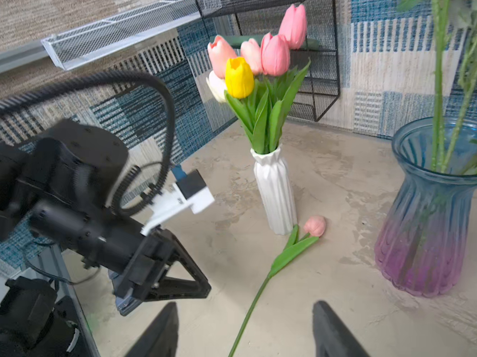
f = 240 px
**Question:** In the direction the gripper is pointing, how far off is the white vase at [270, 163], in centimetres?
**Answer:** 30.4 centimeters

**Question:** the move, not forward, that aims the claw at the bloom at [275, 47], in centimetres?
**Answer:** right by 3.1 centimeters, up by 9.2 centimeters

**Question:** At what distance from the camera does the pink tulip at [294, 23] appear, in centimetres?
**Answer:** 29.6 centimeters

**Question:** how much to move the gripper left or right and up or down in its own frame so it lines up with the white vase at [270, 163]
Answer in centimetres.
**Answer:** right by 3.6 centimeters, down by 6.6 centimeters

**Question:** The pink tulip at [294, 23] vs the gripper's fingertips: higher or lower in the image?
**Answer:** higher

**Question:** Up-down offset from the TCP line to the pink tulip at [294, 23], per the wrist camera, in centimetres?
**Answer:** up by 11.6 centimeters

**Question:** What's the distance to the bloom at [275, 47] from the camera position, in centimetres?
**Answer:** 28.3 centimeters

